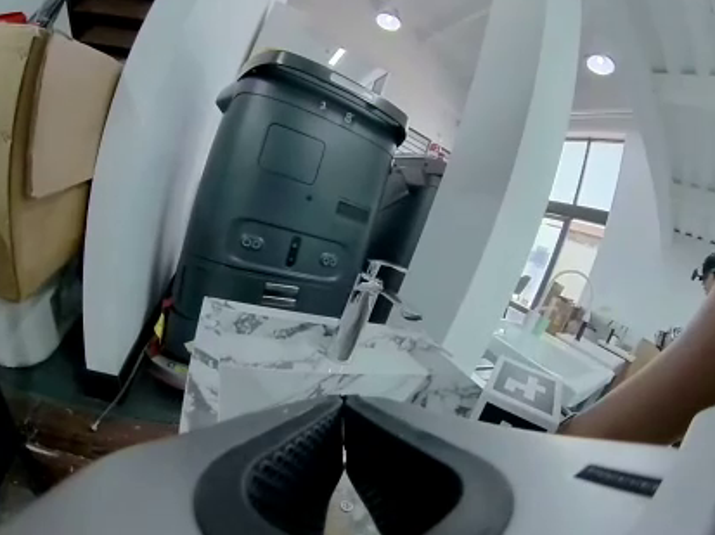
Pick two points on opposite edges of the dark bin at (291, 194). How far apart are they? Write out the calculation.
Actual size ≈ 52.4 cm
Edges: (195, 197), (371, 238)
Apparent size = √((371 - 195)² + (238 - 197)²) = 181 px
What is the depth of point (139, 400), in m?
0.60
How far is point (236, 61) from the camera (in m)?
1.12
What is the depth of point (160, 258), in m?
0.86
